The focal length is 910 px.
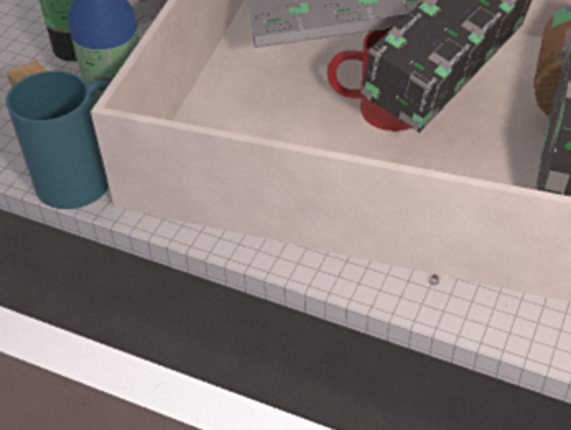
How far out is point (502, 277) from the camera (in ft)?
2.628

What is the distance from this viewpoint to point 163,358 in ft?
5.556

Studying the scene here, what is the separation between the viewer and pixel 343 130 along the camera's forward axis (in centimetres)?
96.0

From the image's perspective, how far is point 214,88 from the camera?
3.331ft

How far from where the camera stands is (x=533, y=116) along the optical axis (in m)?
0.969

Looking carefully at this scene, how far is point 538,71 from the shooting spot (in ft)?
3.078

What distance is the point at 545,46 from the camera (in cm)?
95.1

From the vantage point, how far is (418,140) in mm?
946
